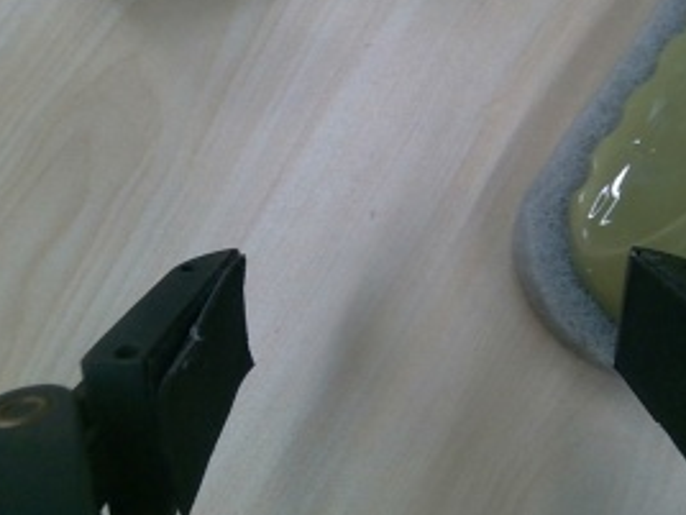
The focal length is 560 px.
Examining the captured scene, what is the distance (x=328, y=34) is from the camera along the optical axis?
0.573 ft

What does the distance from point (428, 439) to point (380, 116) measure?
9.7 centimetres

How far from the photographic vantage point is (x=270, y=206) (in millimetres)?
171

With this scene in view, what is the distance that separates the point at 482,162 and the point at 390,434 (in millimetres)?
85

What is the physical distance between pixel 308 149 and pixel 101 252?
0.071m

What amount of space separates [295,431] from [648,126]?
0.419 feet

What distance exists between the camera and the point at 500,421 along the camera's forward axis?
158 mm

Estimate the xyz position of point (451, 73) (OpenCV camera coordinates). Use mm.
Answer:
(34, -57, 169)

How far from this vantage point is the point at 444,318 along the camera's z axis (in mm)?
162

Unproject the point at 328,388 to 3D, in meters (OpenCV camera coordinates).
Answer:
(-0.004, 0.038, 0.164)

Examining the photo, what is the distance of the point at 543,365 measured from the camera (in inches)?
6.22

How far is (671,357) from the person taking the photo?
8.2 centimetres

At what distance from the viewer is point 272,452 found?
0.164 metres

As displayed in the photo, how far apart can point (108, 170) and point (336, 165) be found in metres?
0.071

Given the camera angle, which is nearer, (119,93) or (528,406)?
(528,406)

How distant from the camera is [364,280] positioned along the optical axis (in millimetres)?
166

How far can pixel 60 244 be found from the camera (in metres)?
0.176

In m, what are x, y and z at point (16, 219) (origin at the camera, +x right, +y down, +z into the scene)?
(-0.101, -0.012, 0.179)

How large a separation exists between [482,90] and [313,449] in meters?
0.119
